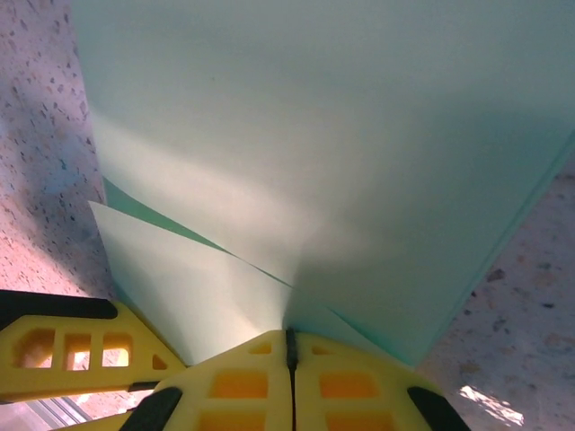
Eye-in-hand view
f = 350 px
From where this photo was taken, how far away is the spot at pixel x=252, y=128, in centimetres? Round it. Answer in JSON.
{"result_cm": 7}
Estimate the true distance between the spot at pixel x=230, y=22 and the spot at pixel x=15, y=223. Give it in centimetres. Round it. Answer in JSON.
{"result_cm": 14}
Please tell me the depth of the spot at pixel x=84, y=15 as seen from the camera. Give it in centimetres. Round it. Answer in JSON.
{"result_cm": 8}
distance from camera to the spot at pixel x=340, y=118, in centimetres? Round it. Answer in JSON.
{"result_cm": 6}
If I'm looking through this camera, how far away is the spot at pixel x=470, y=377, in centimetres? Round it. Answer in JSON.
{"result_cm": 7}
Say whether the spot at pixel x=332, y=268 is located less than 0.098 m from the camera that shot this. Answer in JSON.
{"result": true}
